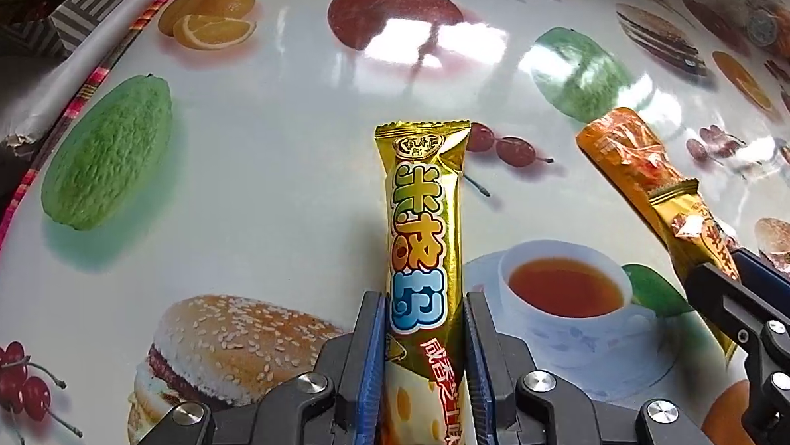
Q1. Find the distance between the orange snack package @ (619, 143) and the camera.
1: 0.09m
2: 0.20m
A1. 2

